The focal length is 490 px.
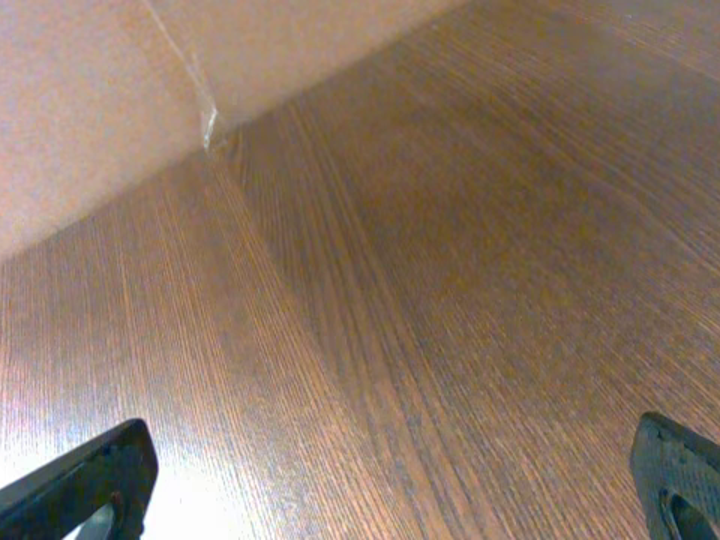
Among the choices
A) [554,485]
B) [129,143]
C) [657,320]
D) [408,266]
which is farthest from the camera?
[129,143]

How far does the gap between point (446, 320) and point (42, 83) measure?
33.0 cm

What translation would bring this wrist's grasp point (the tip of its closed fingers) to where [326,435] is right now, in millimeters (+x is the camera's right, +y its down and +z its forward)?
(-22, 44, 136)

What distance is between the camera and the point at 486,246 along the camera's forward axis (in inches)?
10.58

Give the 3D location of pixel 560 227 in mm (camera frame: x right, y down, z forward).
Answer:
(110, -24, 260)

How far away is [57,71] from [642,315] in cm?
40.6

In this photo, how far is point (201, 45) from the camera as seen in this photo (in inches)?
15.29

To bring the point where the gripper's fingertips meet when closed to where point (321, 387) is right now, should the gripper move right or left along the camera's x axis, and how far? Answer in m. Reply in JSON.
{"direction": "left", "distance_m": 0.025}

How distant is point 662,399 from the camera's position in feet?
0.621

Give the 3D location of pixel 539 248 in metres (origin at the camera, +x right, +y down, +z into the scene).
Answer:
(0.097, -0.012, 0.256)

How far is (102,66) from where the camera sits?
369mm

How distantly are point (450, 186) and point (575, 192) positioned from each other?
0.076 m

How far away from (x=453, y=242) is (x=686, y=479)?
0.688ft

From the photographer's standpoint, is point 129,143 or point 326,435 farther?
point 129,143

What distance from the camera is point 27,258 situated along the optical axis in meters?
0.414

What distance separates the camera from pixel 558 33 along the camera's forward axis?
37.6cm

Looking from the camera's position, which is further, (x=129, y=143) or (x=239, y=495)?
(x=129, y=143)

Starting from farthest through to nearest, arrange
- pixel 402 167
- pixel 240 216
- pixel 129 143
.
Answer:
pixel 129 143 → pixel 240 216 → pixel 402 167

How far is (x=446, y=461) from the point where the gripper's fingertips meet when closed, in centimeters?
12.3

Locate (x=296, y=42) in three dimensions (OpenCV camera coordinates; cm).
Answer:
(-5.3, -19.3, 41.7)

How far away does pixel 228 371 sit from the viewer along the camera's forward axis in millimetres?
274

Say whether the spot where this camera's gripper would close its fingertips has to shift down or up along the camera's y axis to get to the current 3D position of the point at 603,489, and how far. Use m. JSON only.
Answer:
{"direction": "down", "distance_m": 0.050}

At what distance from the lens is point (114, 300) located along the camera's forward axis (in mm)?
344

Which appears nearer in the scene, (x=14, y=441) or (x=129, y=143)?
(x=14, y=441)

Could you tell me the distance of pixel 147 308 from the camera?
1.078ft

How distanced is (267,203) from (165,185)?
0.114 m

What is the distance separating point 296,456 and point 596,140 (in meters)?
0.251
